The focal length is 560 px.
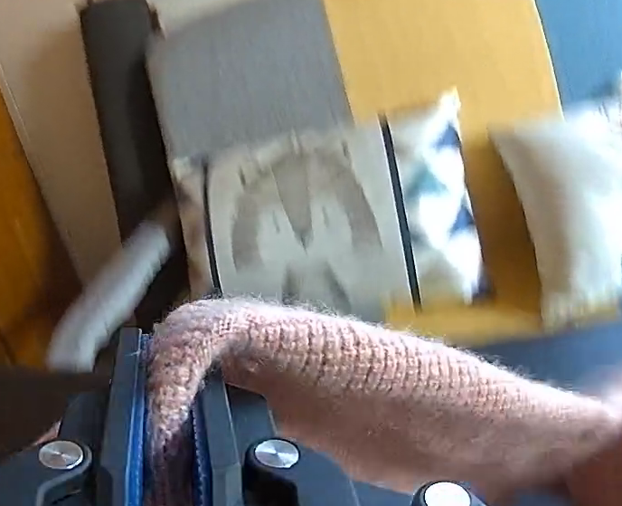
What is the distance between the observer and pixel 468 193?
35.41 inches

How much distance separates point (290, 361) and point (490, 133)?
2.826 ft

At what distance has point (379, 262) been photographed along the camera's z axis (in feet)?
2.852

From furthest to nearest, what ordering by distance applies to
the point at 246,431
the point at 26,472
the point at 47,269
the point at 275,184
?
the point at 47,269 → the point at 275,184 → the point at 246,431 → the point at 26,472

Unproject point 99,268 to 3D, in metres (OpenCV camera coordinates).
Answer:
(-0.581, 0.048, 1.469)

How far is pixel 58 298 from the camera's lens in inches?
55.57

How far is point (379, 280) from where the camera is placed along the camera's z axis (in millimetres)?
873

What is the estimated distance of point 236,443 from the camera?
0.089 metres

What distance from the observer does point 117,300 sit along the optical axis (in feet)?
2.677

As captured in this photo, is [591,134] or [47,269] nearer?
[591,134]

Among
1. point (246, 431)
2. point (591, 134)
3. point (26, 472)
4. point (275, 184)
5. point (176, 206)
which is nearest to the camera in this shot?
point (26, 472)

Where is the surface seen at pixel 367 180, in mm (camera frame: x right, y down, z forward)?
(90, -110, 870)

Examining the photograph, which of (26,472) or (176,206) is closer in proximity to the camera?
(26,472)

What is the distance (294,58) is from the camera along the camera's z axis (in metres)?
0.947

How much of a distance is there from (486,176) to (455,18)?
266mm

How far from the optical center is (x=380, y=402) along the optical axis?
123 mm

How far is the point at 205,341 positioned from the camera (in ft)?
0.353

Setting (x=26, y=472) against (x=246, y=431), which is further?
(x=246, y=431)

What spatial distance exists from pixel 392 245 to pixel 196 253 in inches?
13.36

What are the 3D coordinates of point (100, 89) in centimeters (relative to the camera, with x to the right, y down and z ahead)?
(-43.7, -34.9, 108.6)

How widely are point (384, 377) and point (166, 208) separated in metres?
1.012

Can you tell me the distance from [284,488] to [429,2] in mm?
938

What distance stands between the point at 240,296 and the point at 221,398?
83.6 centimetres
